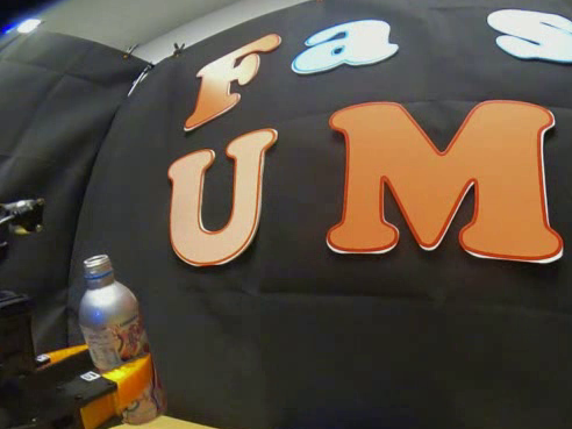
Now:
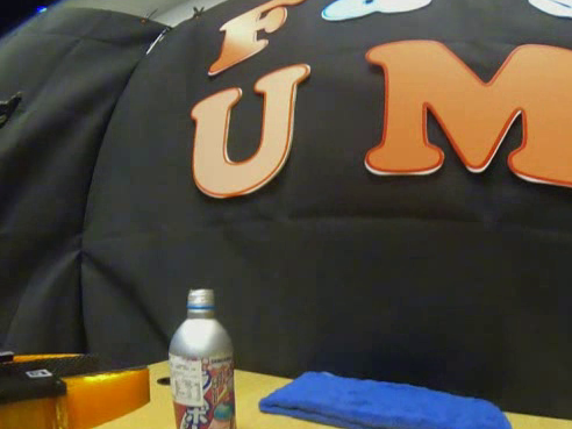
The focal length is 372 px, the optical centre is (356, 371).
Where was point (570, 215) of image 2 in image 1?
[517, 288]
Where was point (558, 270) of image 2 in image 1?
[505, 341]
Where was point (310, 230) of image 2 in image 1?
[279, 303]
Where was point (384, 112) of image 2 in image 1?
[344, 186]
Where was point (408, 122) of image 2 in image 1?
[366, 198]
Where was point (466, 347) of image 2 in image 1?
[422, 412]
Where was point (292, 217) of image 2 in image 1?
[262, 290]
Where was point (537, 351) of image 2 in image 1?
[487, 415]
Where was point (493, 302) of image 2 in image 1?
[445, 372]
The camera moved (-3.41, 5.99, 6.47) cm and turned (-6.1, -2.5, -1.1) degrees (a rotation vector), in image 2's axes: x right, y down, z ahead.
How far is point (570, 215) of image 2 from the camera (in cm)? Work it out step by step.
Match in image 1: (517, 288)
Lens distortion: too large to triangulate
Depth ≈ 42.5 cm
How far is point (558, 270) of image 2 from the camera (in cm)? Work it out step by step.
Match in image 1: (505, 341)
Lens distortion: too large to triangulate
Depth ≈ 46.5 cm
